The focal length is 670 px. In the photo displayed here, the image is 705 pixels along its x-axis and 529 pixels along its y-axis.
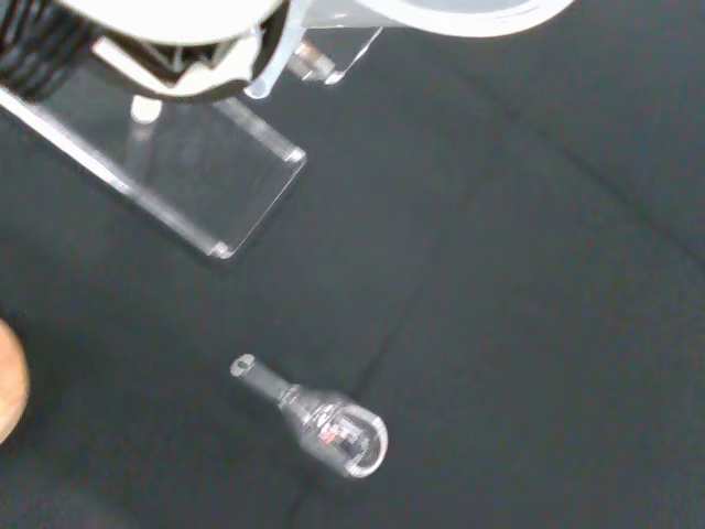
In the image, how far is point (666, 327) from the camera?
0.558 metres

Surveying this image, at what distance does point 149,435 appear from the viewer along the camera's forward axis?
377 mm

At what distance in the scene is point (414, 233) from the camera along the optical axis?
1.614ft

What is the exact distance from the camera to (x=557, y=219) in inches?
21.68

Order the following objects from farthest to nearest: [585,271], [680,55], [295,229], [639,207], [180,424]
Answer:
[680,55] → [639,207] → [585,271] → [295,229] → [180,424]

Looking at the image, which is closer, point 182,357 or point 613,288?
point 182,357

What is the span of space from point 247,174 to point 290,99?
2.86 inches

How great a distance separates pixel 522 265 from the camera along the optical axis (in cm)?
52.1

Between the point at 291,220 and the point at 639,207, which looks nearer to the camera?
the point at 291,220

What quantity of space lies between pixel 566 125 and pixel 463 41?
0.116 metres

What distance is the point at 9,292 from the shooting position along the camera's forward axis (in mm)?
374

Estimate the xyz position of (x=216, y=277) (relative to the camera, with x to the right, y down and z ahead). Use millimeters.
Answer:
(-87, 7, 422)

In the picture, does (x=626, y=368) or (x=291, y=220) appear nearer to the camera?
(x=291, y=220)

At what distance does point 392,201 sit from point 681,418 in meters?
0.285

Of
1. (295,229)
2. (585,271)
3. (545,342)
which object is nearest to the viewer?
(295,229)

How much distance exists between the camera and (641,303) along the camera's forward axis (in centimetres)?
55.5

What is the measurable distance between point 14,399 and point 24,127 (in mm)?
169

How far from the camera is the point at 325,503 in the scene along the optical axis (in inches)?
15.85

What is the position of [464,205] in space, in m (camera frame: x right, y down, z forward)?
(0.084, -0.046, 0.518)

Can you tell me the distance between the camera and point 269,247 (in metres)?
0.443

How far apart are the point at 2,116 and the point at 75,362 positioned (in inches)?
6.13

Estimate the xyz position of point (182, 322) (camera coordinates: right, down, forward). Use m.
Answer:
(-0.104, 0.034, 0.405)

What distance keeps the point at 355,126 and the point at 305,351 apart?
0.178 m
